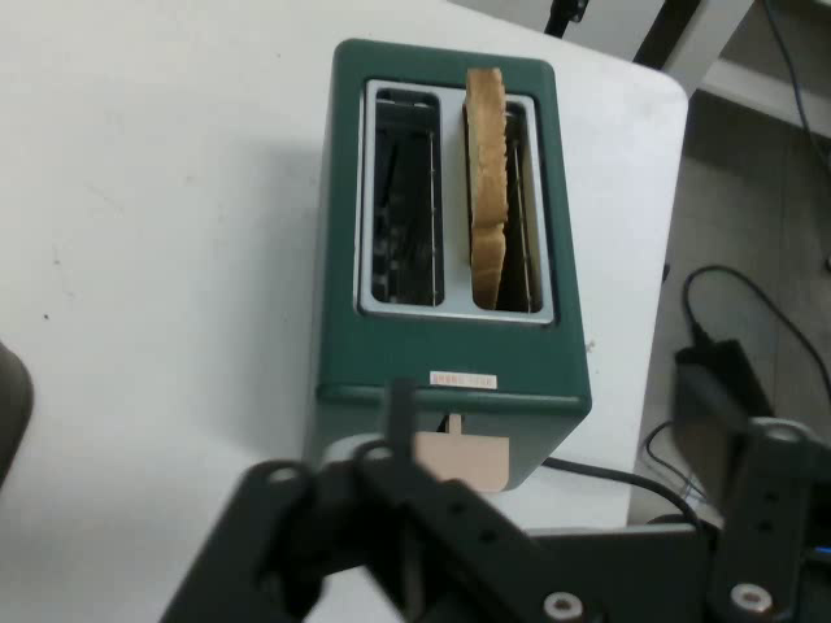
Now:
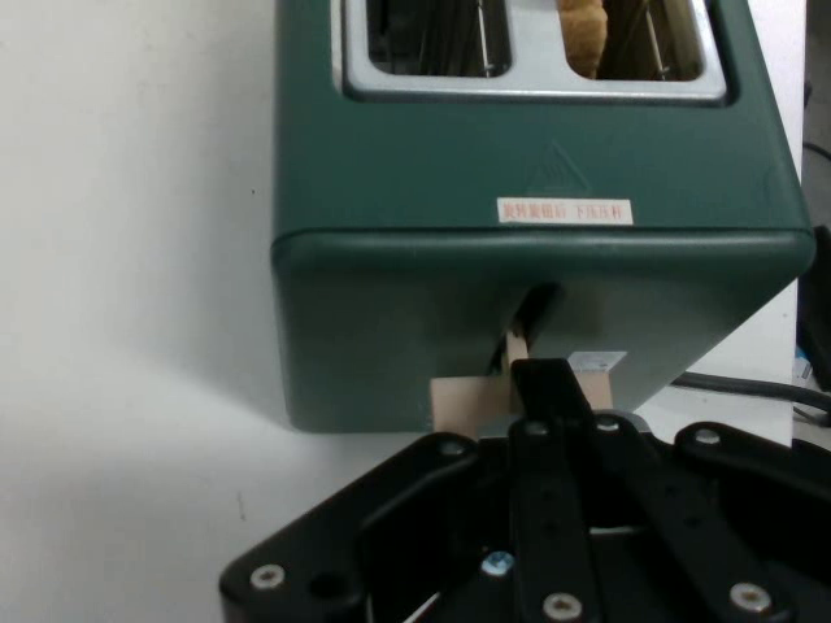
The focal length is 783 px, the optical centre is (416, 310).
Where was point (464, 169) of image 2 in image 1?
[415, 355]
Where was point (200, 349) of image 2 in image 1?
[245, 426]
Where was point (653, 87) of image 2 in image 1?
[515, 315]
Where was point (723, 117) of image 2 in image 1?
[550, 333]
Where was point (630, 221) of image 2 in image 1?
[495, 387]
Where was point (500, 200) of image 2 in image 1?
[431, 372]
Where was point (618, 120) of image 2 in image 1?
[495, 332]
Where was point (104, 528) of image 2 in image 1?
[179, 539]
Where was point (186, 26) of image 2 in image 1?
[247, 203]
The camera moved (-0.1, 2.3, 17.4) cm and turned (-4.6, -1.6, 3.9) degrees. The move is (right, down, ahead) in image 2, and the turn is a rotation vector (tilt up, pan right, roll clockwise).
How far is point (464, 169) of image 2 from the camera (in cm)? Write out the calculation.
In image 1: (415, 355)
Lens distortion: small
With the camera's turn undone = (415, 355) rotated by (4.6, 1.6, -3.9) degrees = (438, 291)
Disparity in y = 291 - 169 = 122 px
Pixels from centre = 291 - 310 = -19 px
Depth = (focal length · move down - pixels from centre · move ahead) / disparity = (783 · 2.3 - (-19) · 17.4) / 122 = (1800.9 - (-330.6)) / 122 = 2131.5 / 122 = 17.5 cm
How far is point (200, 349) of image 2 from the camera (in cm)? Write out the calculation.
In image 1: (245, 426)
Lens distortion: small
With the camera's turn undone = (245, 426) rotated by (4.6, 1.6, -3.9) degrees = (275, 372)
Disparity in x = 275 - 200 = 75 px
Pixels from centre = 275 - 416 = -141 px
Depth = (focal length · move right - pixels from centre · move ahead) / disparity = (783 · (-0.1) - (-141) · 17.4) / 75 = (-78.3 - (-2453.4)) / 75 = 2375.1 / 75 = 31.7 cm
